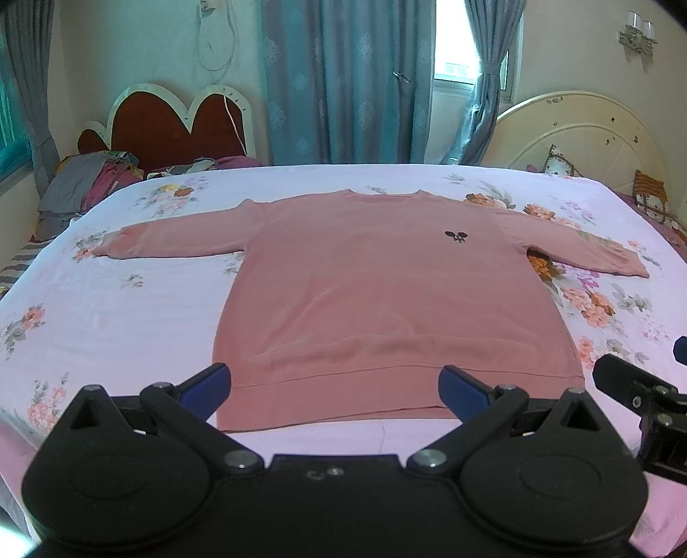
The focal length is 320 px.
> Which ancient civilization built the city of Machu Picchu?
The Inca
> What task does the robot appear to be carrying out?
Folding a garment
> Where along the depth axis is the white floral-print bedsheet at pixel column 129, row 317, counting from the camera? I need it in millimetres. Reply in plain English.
Somewhere near 412 mm.
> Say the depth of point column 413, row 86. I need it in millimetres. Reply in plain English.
Close to 1285 mm.
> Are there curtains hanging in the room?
Yes, there are.
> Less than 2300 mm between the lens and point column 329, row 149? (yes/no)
yes
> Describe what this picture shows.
A pink long-sleeved top is spread out on a floral-covered surface in a bedroom, with black gripper parts in the foreground and curtains and headboards behind.
